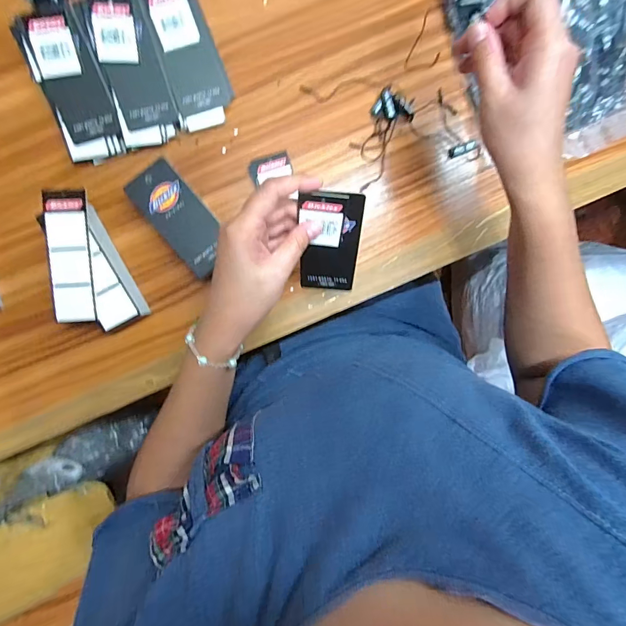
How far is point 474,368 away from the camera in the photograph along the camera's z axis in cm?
74.6

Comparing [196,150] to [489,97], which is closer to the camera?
[489,97]

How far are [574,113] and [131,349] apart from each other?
0.52m

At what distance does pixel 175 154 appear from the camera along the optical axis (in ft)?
1.22

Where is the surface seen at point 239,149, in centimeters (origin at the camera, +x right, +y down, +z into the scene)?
(-7.5, -16.6, 37.8)

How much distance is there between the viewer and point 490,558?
0.564ft

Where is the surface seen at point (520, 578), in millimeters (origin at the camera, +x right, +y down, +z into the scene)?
(90, 115, 162)

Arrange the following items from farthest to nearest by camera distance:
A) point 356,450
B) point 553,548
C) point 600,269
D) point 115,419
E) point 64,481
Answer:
1. point 600,269
2. point 115,419
3. point 64,481
4. point 356,450
5. point 553,548

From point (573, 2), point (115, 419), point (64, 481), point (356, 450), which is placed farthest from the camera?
point (115, 419)

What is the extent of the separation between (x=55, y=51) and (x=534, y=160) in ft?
1.36

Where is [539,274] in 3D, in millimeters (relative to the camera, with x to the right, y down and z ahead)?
(187, -32, 307)

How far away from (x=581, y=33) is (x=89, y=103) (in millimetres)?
464

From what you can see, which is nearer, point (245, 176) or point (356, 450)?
point (356, 450)

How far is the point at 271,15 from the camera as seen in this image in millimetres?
373

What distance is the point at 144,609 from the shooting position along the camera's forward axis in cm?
20.6

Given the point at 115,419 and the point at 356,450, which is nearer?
the point at 356,450

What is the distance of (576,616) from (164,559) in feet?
0.72

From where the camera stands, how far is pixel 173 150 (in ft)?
1.22

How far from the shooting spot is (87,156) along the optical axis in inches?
14.24

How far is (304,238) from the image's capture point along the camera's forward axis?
29.0 centimetres

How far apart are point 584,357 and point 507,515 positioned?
0.516 feet

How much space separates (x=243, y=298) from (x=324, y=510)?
150 millimetres

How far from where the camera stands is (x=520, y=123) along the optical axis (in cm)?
25.3
